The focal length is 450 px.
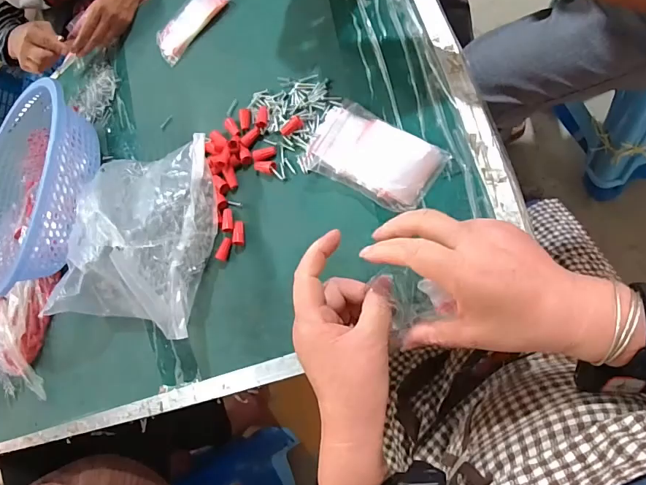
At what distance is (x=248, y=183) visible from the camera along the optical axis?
44.8 centimetres

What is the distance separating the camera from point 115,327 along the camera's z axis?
1.627 feet

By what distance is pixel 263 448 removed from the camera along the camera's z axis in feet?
3.278

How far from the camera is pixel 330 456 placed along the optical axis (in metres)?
0.286

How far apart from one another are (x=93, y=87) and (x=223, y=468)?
2.593 ft

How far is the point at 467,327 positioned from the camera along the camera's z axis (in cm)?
27.6

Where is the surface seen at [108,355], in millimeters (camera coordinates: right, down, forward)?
(-271, 125, 496)

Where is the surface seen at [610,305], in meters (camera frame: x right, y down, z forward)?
(0.184, 0.037, 0.244)

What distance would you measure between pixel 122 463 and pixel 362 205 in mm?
627

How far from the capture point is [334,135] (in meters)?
0.397

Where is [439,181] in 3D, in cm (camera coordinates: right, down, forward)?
(9.7, -5.3, 36.9)

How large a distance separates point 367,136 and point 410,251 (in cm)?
15.0

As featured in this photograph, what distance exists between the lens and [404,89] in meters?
0.398

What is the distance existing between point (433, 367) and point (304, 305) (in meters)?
0.295

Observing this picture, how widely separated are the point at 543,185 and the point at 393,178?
820mm

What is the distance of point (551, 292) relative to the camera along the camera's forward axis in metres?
0.251

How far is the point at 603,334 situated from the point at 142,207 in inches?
16.13

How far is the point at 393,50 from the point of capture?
0.409 m
